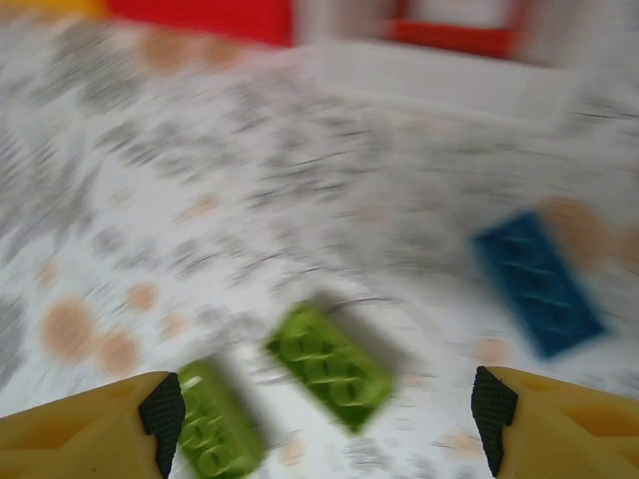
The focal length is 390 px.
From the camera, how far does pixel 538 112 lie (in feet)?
0.543

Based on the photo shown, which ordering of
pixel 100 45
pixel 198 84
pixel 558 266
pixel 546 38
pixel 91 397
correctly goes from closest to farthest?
pixel 91 397
pixel 558 266
pixel 546 38
pixel 198 84
pixel 100 45

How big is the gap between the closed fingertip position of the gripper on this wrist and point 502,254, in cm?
11.7

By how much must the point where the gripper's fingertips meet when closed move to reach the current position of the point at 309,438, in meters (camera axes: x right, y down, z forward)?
(-0.008, 0.071, 0.114)

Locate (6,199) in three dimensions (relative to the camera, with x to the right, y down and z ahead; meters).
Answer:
(-0.221, -0.028, 0.270)

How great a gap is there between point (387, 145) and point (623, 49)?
0.123 meters

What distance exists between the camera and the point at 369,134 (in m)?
0.216

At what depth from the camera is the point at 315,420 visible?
0.208 m

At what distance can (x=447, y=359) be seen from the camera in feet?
0.643

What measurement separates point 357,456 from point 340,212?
12.9cm

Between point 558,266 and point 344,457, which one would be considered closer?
point 558,266

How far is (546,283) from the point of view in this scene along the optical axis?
0.556 ft

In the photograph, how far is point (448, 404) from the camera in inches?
7.62

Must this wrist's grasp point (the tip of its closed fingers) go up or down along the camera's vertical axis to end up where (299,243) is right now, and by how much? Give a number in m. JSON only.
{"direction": "up", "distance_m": 0.033}

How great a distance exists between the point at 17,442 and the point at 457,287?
18.0 cm

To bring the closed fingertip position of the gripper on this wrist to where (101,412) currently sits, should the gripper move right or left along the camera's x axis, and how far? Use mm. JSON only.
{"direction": "left", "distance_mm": 41}

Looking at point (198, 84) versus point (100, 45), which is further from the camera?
point (100, 45)

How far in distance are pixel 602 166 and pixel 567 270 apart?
0.203 ft

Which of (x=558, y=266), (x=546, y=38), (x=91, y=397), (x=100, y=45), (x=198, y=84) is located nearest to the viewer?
(x=91, y=397)

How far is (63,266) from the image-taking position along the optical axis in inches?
9.98

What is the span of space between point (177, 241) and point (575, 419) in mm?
216

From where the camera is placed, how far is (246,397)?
0.217 m

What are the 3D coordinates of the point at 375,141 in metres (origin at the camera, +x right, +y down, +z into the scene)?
(0.030, -0.054, 0.215)

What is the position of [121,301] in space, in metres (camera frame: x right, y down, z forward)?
(-0.125, 0.039, 0.241)

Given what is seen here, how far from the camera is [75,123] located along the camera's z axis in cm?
26.3

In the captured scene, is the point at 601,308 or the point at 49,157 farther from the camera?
the point at 49,157

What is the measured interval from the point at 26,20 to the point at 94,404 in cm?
33.1
